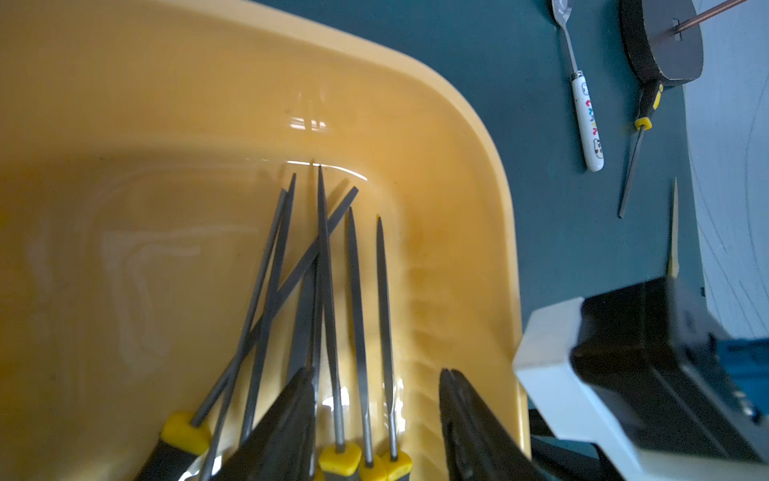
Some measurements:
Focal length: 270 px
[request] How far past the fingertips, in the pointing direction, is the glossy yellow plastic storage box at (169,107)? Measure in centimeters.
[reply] 3.1 cm
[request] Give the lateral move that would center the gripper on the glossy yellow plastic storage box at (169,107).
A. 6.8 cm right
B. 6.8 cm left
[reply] B
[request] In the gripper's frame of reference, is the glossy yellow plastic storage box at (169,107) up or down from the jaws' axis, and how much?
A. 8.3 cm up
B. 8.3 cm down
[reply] A
